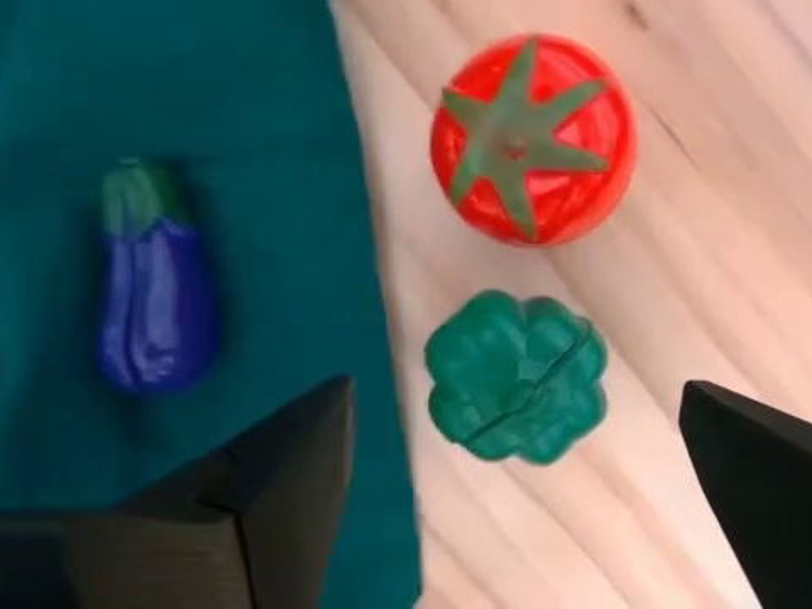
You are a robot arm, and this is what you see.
<question>If you counted objects on each side of the photo's vertical midline, which side's count, right or left, would include the purple eggplant? Return JSON.</question>
<answer>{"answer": "left"}</answer>
<question>If this photo were flipped left to right, would the red tomato at (530, 139) appear to the right or left of the purple eggplant? Return JSON.</question>
<answer>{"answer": "left"}</answer>
<question>If this photo were rotated 90 degrees counterclockwise, would the teal cloth at (27, 202) end up nearer the bottom or top? Return JSON.</question>
<answer>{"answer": "bottom"}</answer>
